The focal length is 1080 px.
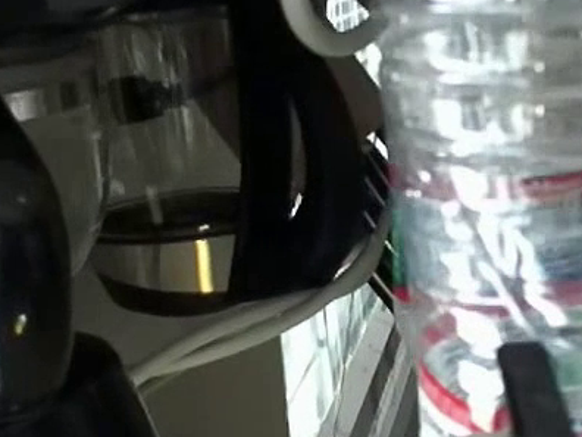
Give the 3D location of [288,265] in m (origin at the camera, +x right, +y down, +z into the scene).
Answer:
(0.000, 0.026, 0.582)

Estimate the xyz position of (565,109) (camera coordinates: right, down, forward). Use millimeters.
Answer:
(42, -17, 165)

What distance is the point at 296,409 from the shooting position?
1414 mm

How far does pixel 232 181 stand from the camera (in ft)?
2.181

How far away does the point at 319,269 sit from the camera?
0.579 m

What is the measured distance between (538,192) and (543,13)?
0.089 ft

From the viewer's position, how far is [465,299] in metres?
0.177

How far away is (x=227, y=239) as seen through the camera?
60.7 cm

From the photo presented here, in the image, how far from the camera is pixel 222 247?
0.608 m

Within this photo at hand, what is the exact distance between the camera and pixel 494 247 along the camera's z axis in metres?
0.173

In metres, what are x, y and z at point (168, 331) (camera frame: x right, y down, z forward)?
(-0.064, 0.060, 0.572)

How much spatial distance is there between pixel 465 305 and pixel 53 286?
13.6 cm

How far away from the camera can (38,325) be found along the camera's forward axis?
0.929ft

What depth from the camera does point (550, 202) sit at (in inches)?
6.61
